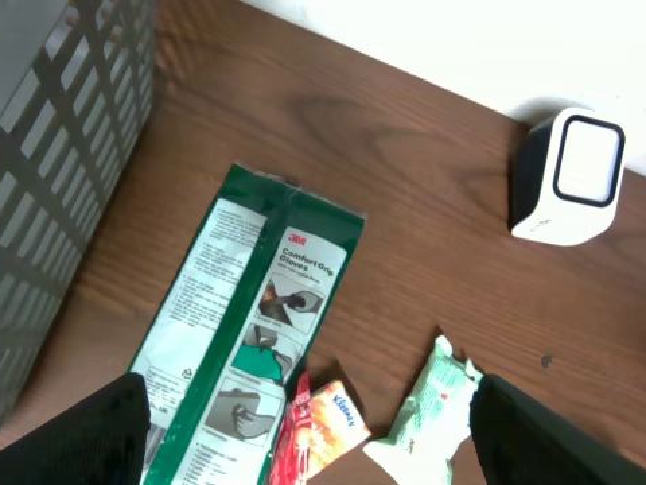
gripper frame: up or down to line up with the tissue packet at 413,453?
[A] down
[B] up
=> [A] down
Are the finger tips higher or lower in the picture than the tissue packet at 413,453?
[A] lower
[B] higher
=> [B] higher
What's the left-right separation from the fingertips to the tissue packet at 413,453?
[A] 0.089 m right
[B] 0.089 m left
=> [A] 0.089 m right
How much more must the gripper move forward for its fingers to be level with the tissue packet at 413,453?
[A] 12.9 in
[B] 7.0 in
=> [B] 7.0 in
